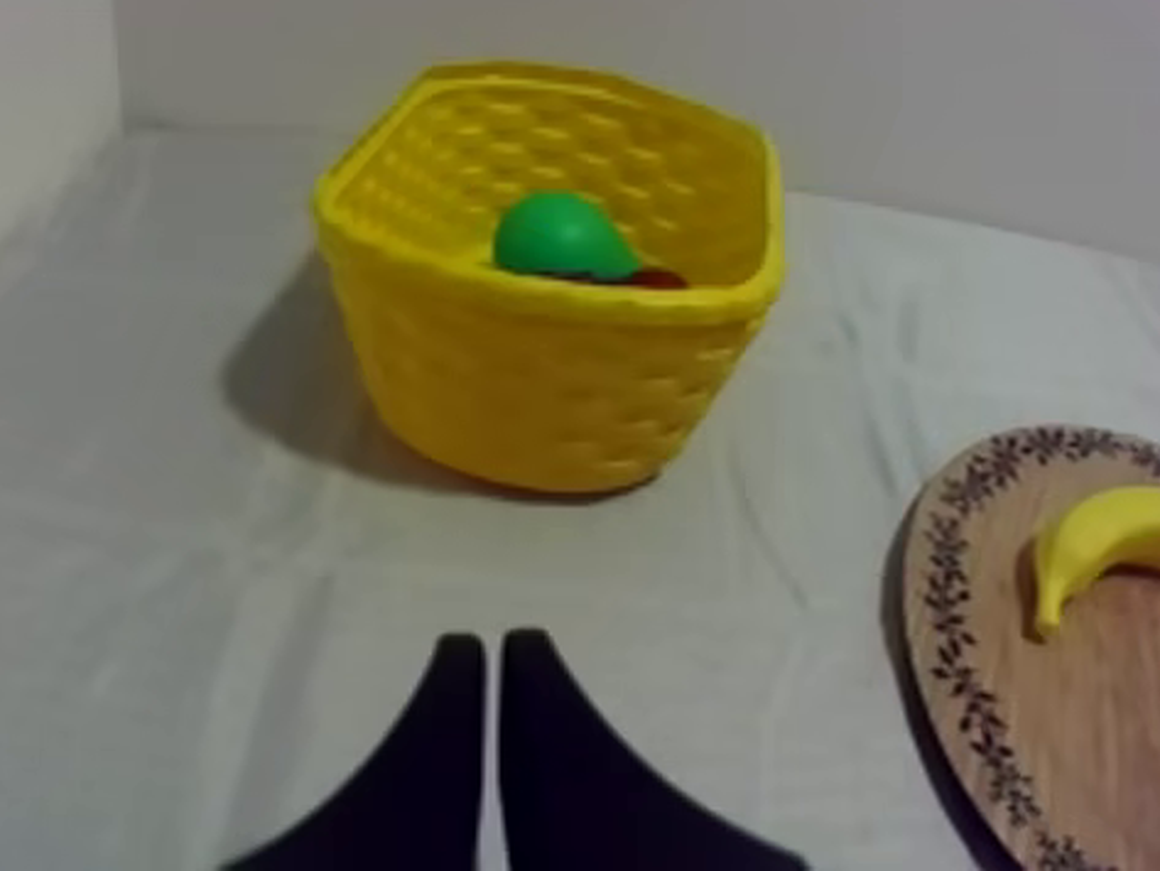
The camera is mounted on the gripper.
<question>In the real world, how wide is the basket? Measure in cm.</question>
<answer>Close to 17.3 cm.</answer>
